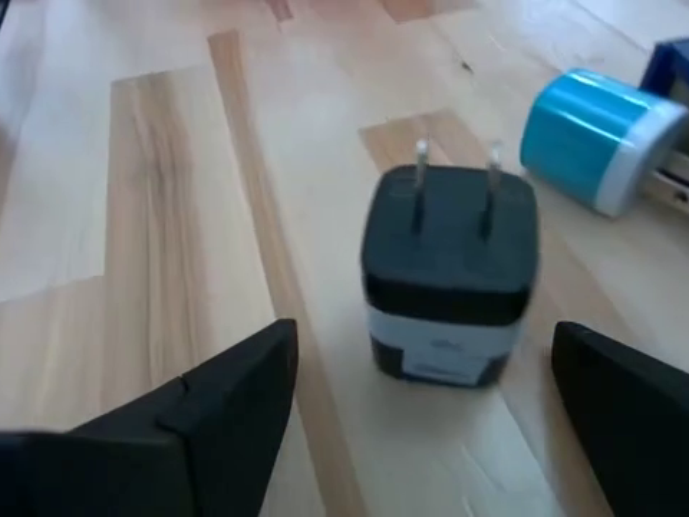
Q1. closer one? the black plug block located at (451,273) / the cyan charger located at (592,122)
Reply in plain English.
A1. Looking at the black plug block located at (451,273) and the cyan charger located at (592,122), the camera sits closer to the black plug block.

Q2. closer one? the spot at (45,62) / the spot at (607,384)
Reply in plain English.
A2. Looking at the spot at (45,62) and the spot at (607,384), the camera sits closer to the spot at (607,384).

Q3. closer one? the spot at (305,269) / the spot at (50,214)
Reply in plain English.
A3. Looking at the spot at (305,269) and the spot at (50,214), the camera sits closer to the spot at (305,269).

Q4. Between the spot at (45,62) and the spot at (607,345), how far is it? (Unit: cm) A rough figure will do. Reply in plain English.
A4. The vector from the spot at (607,345) to the spot at (45,62) has a length of 25 cm.

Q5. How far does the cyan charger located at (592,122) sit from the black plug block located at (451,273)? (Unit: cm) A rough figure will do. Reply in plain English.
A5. Measured in 3D, the distance from the black plug block located at (451,273) to the cyan charger located at (592,122) is 7 cm.

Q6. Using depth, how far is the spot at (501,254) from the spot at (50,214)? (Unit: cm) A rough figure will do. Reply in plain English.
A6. The Euclidean distance from the spot at (501,254) to the spot at (50,214) measures 14 cm.

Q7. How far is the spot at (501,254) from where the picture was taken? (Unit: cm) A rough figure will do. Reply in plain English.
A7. The range from the camera to the spot at (501,254) is 8 cm.

